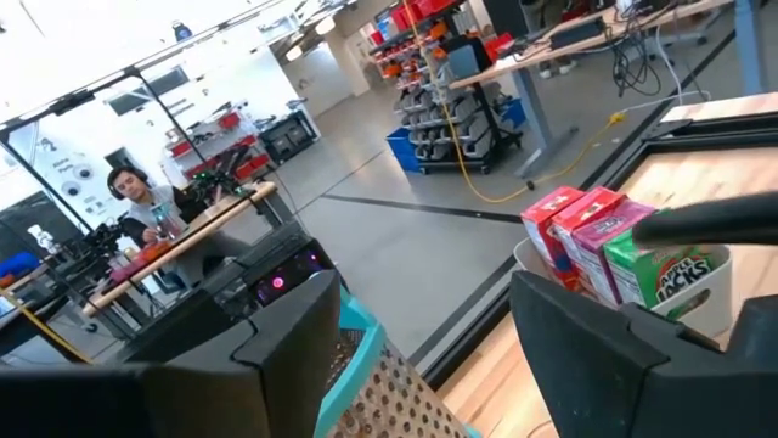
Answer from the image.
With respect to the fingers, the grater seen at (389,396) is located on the left.
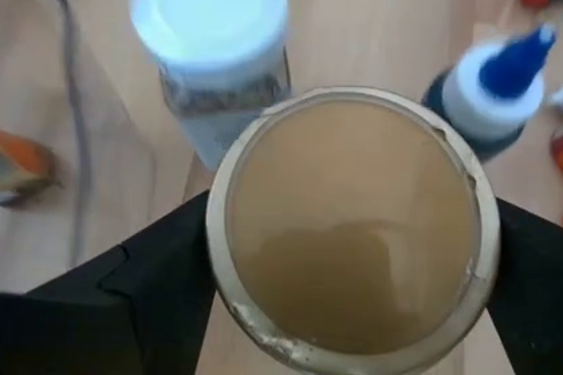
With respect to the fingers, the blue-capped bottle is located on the right.
